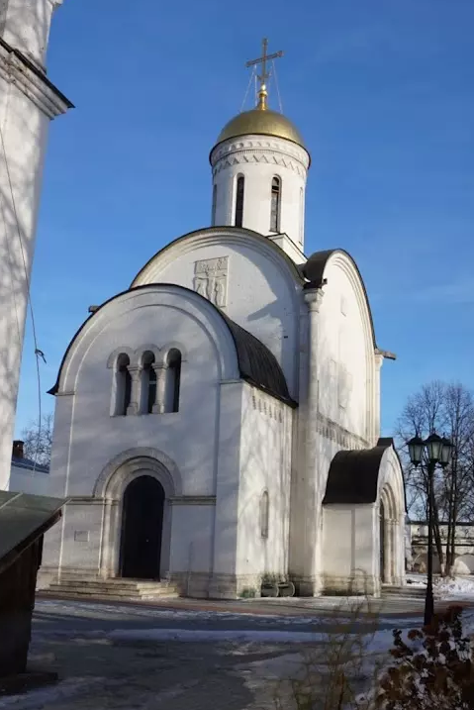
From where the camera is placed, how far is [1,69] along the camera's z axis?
8439mm

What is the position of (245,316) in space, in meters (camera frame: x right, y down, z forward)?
(0.32, -1.30, 25.85)

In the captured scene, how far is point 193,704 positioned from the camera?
6.94m

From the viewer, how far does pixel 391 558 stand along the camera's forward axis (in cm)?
2807

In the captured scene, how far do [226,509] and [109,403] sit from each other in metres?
5.27

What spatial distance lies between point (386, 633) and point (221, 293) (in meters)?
15.9

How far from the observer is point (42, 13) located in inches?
358

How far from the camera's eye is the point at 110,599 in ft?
62.7

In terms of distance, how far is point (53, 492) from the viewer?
23.1 metres

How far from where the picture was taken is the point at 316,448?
23.9 meters

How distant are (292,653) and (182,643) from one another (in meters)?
1.80

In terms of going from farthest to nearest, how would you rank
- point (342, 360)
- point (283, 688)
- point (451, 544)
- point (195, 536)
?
point (451, 544) → point (342, 360) → point (195, 536) → point (283, 688)

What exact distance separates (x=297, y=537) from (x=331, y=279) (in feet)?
30.7

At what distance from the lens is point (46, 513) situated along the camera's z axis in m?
7.42

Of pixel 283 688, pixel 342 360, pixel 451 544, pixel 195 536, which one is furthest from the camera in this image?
pixel 451 544

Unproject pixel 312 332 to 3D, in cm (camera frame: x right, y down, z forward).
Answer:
(246, -72, 2445)

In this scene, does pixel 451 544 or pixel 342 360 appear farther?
pixel 451 544

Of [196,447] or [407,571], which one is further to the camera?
[407,571]

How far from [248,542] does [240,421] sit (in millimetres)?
3398

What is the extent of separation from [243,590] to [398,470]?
32.6 feet

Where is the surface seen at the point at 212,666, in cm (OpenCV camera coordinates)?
(-31, 390, 915)

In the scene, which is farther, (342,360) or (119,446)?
(342,360)

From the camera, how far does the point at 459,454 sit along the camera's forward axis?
1682 inches
